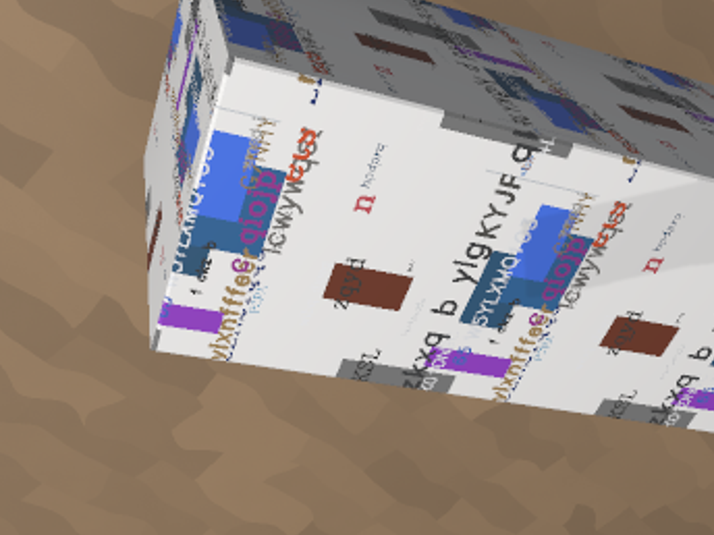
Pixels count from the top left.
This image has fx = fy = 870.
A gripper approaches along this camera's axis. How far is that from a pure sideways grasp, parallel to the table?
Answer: 55 degrees.
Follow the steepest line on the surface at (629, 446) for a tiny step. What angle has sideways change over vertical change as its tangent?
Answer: 90 degrees.
